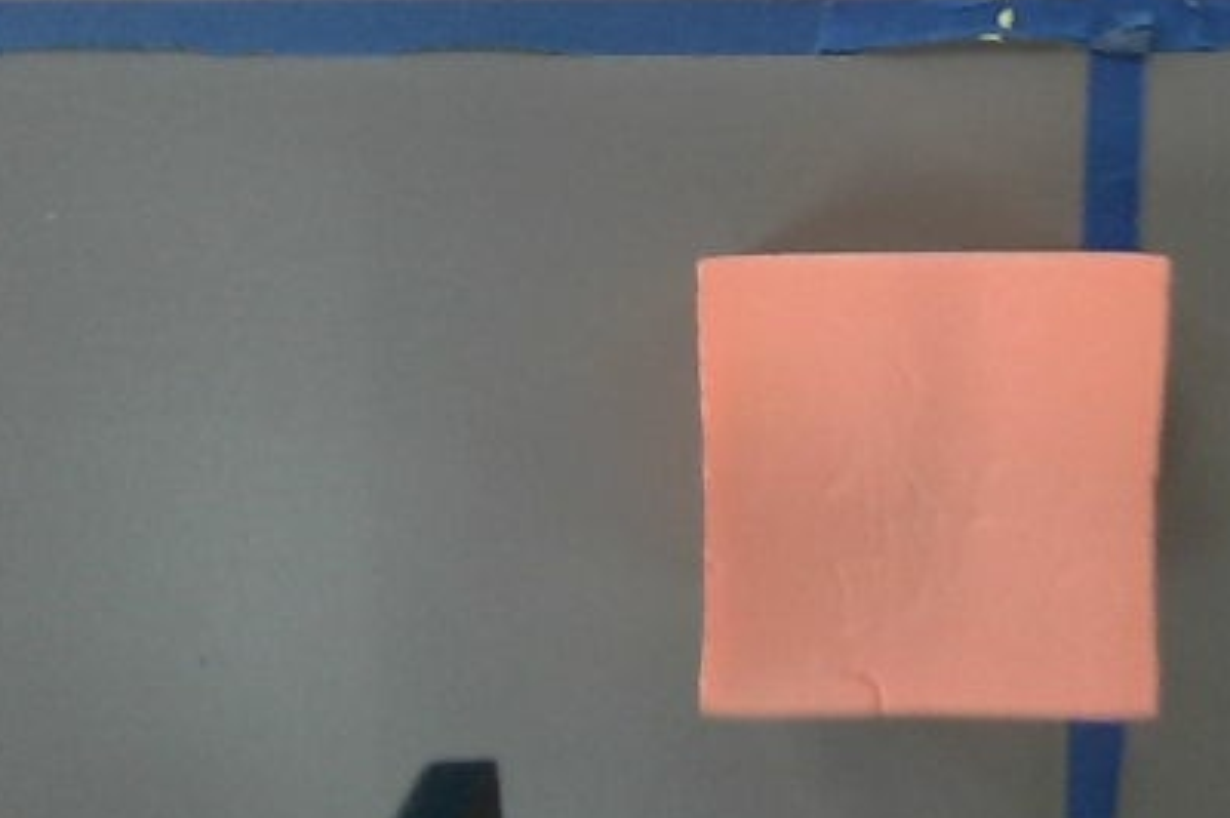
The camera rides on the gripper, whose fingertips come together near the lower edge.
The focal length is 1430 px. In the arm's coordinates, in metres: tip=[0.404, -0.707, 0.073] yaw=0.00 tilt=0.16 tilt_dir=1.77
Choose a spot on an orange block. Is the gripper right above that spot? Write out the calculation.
Orange block: pixel (933, 422)
Spot straight below the gripper: (922, 732)
Error right in the image ≈ 0.002 m
Error up in the image ≈ 0.039 m
Image right, in the arm's axes = (cos(yaw), sin(yaw)) = (cos(0.00), sin(0.00)) = (1.000, 0.000)
Image up, in the arm's axes = (-sin(yaw), cos(yaw)) = (0.000, 1.000)
Move = error right · image right + error up · image up = 0.002 · (1.000, 0.000) + 0.039 · (0.000, 1.000) = (0.002, 0.039) m
Target = tip + move = (0.404, -0.707) + (0.002, 0.039) = (0.406, -0.668) m
Length of the move = √(0.002² + 0.039²) = 0.039 m
Lined up (within 0.02 m)? 0.039 ≥ 0.02, so no
